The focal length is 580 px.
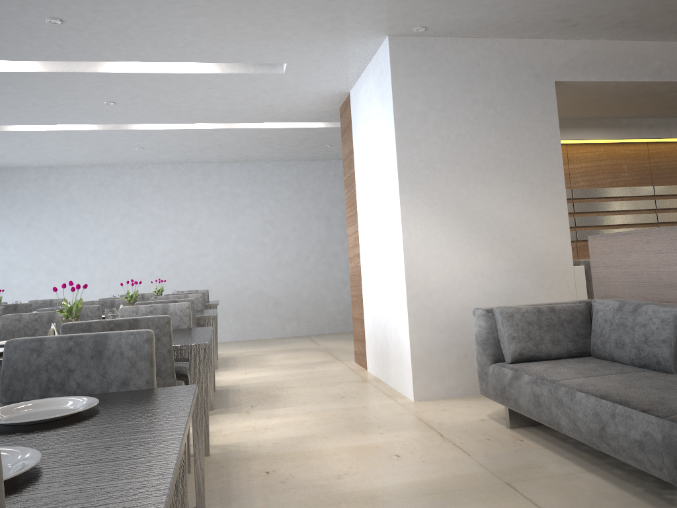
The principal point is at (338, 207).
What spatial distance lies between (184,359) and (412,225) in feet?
5.66

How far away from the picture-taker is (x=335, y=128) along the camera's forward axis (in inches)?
264

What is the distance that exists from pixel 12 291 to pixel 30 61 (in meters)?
4.32

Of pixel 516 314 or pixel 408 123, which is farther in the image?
pixel 408 123

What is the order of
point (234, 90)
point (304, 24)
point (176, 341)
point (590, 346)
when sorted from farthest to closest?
point (234, 90) > point (304, 24) > point (590, 346) > point (176, 341)

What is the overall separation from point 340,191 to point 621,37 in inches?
189

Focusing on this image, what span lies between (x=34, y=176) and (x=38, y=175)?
0.14 feet

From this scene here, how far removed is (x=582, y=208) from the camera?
5.65 metres

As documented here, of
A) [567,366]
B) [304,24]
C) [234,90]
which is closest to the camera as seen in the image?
[567,366]

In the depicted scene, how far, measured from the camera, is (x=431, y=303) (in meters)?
3.94

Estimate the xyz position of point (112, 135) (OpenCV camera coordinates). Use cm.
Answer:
(-249, -79, 643)

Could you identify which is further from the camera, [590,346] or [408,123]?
[408,123]

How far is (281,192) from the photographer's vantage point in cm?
841

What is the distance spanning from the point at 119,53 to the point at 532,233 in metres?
3.18

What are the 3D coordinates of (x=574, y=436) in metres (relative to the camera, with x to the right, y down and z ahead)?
(0.98, 0.96, 2.44)

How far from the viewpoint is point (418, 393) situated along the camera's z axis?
12.6 ft

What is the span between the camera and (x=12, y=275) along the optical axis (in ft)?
25.0

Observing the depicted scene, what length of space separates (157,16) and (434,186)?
2103mm

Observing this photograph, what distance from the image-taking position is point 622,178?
579cm

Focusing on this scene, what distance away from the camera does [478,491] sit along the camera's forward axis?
2273 mm

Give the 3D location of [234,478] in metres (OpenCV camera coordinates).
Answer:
(-0.46, 1.20, 2.58)

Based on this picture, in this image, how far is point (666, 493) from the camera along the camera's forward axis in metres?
2.16

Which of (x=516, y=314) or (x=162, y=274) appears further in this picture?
(x=162, y=274)
